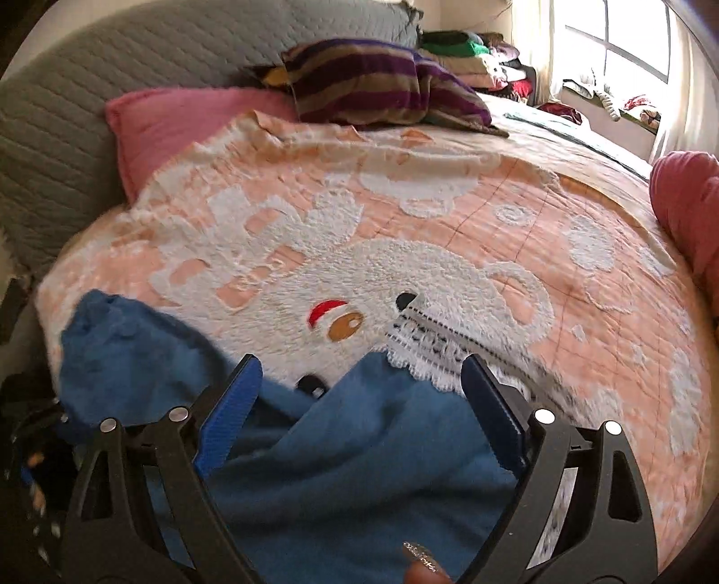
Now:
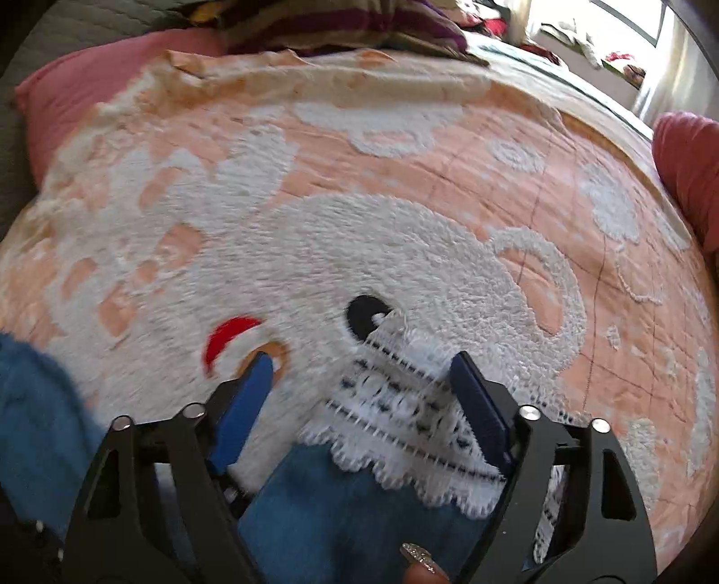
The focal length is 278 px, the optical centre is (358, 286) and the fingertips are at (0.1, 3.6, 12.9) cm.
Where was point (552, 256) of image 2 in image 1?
[529, 279]
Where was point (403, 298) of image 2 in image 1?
[428, 295]
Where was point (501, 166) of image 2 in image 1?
[500, 223]
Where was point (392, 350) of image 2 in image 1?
[419, 309]
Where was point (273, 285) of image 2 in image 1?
[354, 285]
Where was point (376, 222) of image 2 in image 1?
[414, 256]
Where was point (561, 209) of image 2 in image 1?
[541, 249]
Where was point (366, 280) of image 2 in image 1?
[408, 284]
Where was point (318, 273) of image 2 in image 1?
[380, 280]
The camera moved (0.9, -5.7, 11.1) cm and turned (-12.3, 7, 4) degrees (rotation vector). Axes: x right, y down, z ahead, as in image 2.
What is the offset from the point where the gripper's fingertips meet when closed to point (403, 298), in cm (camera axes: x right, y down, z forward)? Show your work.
Same point in image 1: (428, 295)
Lens distortion: small
With the camera's turn undone = (428, 295) rotated by (12.3, -7, -4) degrees = (392, 231)
Parallax in y = 231 - 298 = -67 px
Pixels from centre = 231 - 286 = -55 px
Depth = (focal length × move down - pixels from centre × move ahead) / parallax = (278 × (-5.7) - (-55) × 11.1) / (-67) = (-1584.6 - (-610.5)) / (-67) = -974.1 / (-67) = 14.5 cm
Right of the camera = (x - centre x) × depth / focal length = (403 - 358) × 14.5 / 278 = 2.3 cm
Down from the camera = (y - centre y) × depth / focal length = (298 - 286) × 14.5 / 278 = 0.6 cm
From the fingertips = (right, down, depth) - fingertips = (2.3, 0.6, 14.5) - (0.1, 3.6, 12.9) = (2.2, -3.0, 1.6) cm
Would closing now pinch that exact spot? no
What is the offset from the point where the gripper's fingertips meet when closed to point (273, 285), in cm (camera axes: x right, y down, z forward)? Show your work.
Same point in image 1: (354, 285)
Lens distortion: small
With the camera's turn undone = (354, 285) rotated by (12.3, -7, -4) degrees = (317, 226)
Parallax in y = 226 - 285 = -59 px
Pixels from centre = 226 - 286 = -60 px
Depth = (focal length × move down - pixels from centre × move ahead) / parallax = (278 × (-5.7) - (-60) × 11.1) / (-59) = (-1584.6 - (-666)) / (-59) = -918.6 / (-59) = 15.6 cm
Right of the camera ≈ -4.9 cm
Down from the camera ≈ -0.1 cm
From the fingertips = (right, down, depth) - fingertips = (-4.9, -0.1, 15.6) - (0.1, 3.6, 12.9) = (-5.0, -3.7, 2.7) cm
Would closing now pinch that exact spot? no
